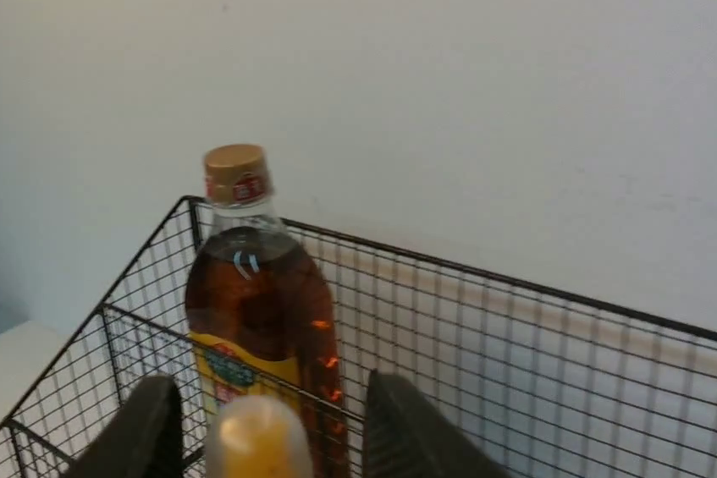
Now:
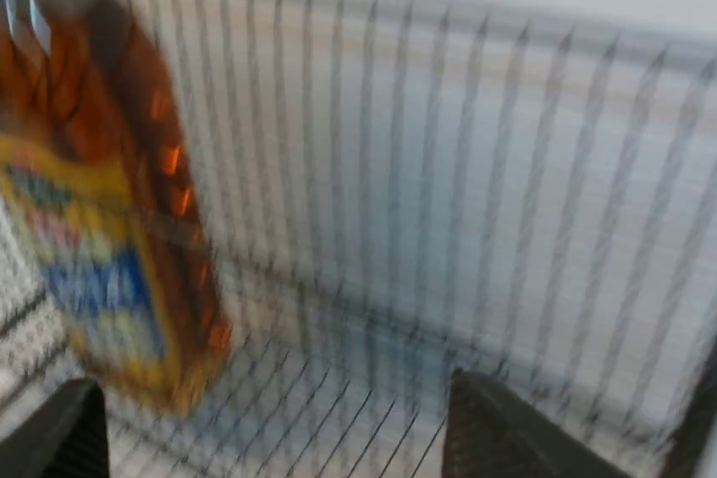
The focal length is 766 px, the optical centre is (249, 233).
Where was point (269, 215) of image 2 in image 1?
hidden
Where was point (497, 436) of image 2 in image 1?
on the gripper
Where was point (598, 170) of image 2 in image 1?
[657, 405]
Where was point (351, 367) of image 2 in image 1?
out of view
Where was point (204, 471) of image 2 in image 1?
out of view
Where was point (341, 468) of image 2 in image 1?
out of view
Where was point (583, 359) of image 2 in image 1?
out of view
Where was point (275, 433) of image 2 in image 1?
out of view
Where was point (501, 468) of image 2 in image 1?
on the gripper
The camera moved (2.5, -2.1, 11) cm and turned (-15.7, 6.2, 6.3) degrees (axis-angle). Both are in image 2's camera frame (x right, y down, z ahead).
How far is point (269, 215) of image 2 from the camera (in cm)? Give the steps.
In image 1: hidden, so can't triangulate
Depth ≈ 47.3 cm
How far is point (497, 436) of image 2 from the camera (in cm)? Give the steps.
In image 1: it moves with the camera, so can't triangulate
Depth ≈ 9.5 cm
